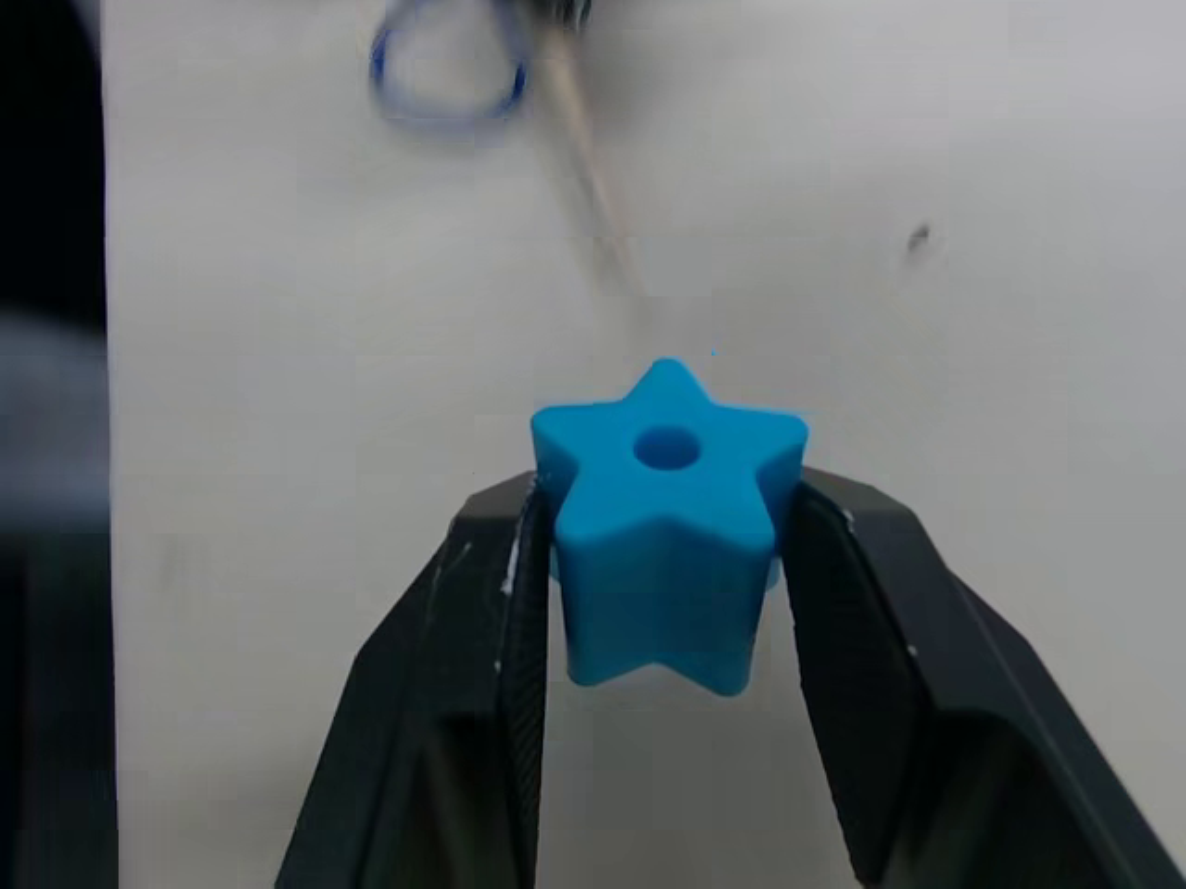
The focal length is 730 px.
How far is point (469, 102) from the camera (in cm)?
16.2
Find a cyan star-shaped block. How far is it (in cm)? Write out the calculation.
Location: (668, 530)
Edges: (554, 515), (780, 533)
Size in the image = √((780 − 554)² + (533 − 515)²) = 227 px
Physical size ≈ 2.5 cm
Distance = focal length × physical size / size in the image = 730 × 2.5 / 227 = 8.0 cm
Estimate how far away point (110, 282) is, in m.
0.14
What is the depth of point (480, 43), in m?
0.17
